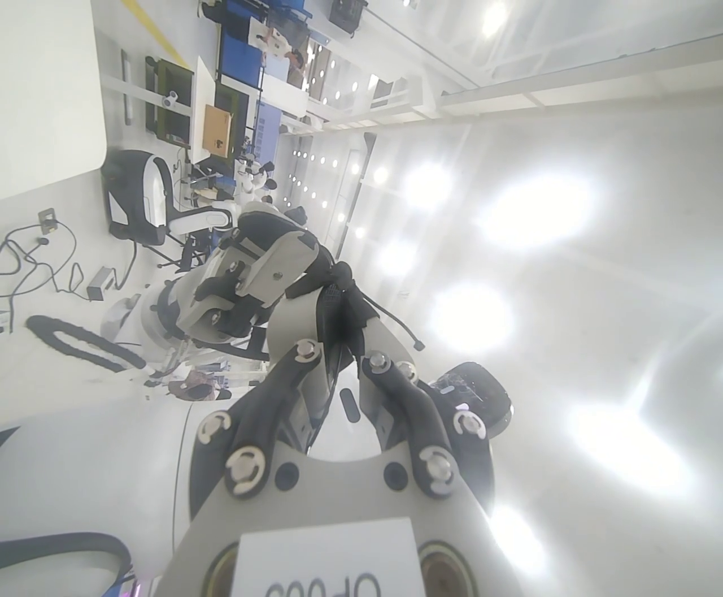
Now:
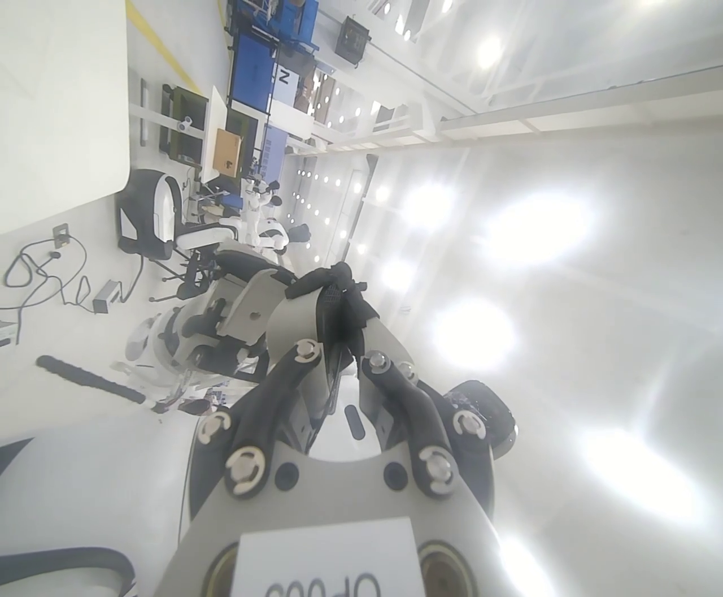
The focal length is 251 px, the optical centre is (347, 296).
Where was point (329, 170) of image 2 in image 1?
[326, 150]
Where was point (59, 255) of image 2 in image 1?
[47, 242]
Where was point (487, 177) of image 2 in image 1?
[489, 156]
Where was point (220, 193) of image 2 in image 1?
[213, 175]
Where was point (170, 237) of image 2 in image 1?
[163, 222]
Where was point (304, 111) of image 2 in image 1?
[298, 86]
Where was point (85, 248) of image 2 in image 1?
[74, 234]
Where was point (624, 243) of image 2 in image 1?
[626, 223]
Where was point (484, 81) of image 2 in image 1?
[487, 51]
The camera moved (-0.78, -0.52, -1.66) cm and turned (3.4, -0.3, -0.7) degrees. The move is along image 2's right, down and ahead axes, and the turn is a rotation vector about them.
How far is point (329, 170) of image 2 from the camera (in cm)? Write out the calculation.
Match in image 1: (326, 150)
Lens distortion: small
With the camera's turn undone = (326, 150) rotated by (-3.4, 0.3, 0.7) degrees = (330, 169)
Shift in x = 330 - 329 = 1 px, too small to triangulate
Depth ~ 710.6 cm
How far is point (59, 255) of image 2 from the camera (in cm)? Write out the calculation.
Match in image 1: (47, 242)
Lens distortion: small
With the camera's turn undone = (47, 242) rotated by (-3.4, 0.3, 0.7) degrees = (54, 254)
Shift in x = 54 - 59 = -5 px, too small to triangulate
Depth ~ 140.4 cm
